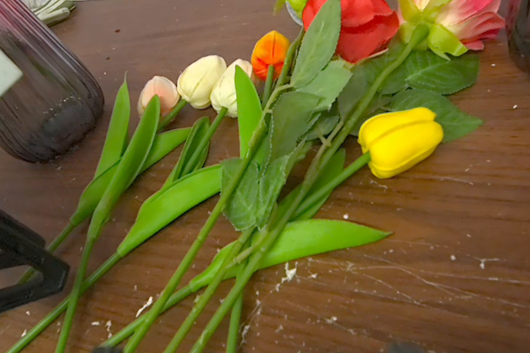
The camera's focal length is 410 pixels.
<question>If the yellow tulip @ 399,137 were pushed sideways until it fit snugly against the orange tulip @ 268,52, which way would it travel in the photo, right or left?</question>
<answer>left</answer>
<question>Suppose you tipped the photo onto its side so its top edge faced right. Which of the orange tulip @ 268,52 or the yellow tulip @ 399,137 would sit nearer the left edge?</question>
<answer>the yellow tulip</answer>
<question>If the orange tulip @ 268,52 were slid straight toward the yellow tulip @ 399,137, would it move right or left across the image?</question>
<answer>right</answer>
